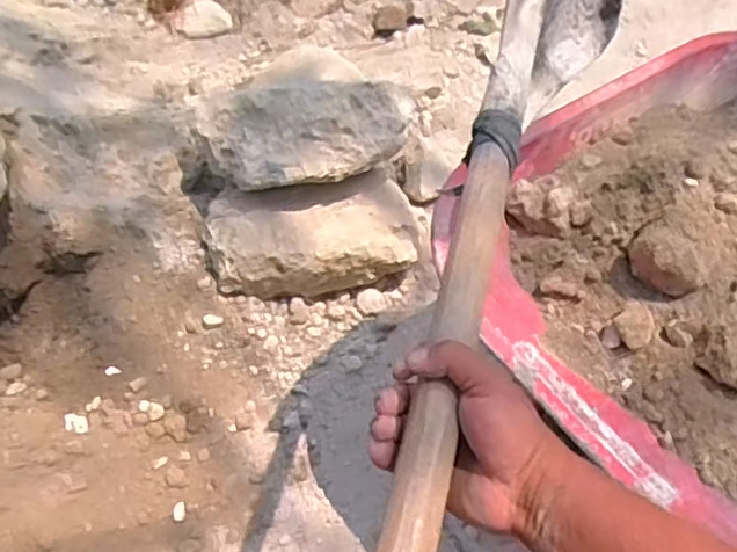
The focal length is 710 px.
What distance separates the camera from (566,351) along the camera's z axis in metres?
0.837

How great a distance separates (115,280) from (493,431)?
3.499ft

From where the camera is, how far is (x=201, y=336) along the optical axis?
134.2cm

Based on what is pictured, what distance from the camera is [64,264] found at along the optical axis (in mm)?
1272

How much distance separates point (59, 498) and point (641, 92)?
3.600 feet

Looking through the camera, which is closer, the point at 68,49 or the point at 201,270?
the point at 201,270

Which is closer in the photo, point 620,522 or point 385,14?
point 620,522

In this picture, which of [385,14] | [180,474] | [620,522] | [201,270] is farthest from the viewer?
[385,14]

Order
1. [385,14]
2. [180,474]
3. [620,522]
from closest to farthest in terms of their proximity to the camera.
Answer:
[620,522] → [180,474] → [385,14]

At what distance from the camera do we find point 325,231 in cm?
132.3

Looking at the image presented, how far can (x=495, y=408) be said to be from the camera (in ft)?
1.399

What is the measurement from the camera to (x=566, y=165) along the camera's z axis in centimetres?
96.0

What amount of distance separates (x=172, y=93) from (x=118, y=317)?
0.548 m

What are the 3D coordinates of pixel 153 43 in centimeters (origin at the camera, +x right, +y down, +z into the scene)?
(-50.8, -54.9, 168.8)

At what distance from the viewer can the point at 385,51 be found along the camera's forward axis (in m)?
1.807

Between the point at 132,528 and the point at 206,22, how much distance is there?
1226 mm

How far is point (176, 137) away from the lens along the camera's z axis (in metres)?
1.525

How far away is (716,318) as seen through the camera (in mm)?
796

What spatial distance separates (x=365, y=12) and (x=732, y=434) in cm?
149.2

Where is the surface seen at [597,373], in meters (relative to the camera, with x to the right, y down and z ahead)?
(0.268, 0.115, 0.837)

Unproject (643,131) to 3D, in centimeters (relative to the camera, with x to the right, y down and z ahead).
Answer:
(39.4, -20.6, 102.1)

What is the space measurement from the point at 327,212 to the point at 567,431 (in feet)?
2.389

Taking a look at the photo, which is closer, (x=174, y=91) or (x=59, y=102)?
(x=59, y=102)
